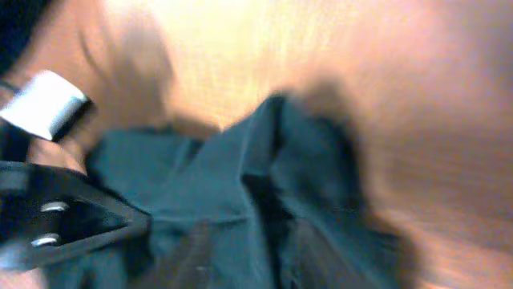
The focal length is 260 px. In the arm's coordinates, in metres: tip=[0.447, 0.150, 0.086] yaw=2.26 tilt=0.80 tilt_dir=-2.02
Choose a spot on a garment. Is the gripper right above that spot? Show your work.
Garment: at (248, 195)
Where the gripper would land: (308, 230)
Offset right in the image: about -0.036 m
Offset up in the image: about 0.022 m
Image right, in the arm's axes = (cos(yaw), sin(yaw)) = (cos(2.26), sin(2.26)) = (-0.636, 0.772)
Image up, in the arm's axes = (-sin(yaw), cos(yaw)) = (-0.772, -0.636)
Move = offset right * image right + offset up * image up = -0.036 * (-0.636, 0.772) + 0.022 * (-0.772, -0.636) = (0.006, -0.042) m
Goal = tip + move = (0.447, 0.150) + (0.006, -0.042) = (0.453, 0.108) m
Distance to move = sqrt(0.006^2 + (-0.042)^2) = 0.042 m
Lined up (within 0.02 m)? 0.042 >= 0.02, so no
